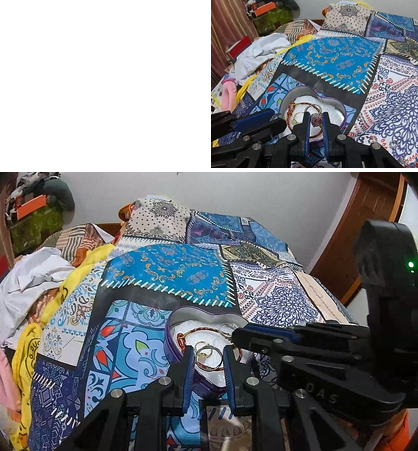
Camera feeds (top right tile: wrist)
the silver inner wall at pixel (336, 106) range from camera (mm) = 161
point (397, 51) depth from viewpoint (mm) = 275
estimated depth of point (249, 81) (mm) = 518
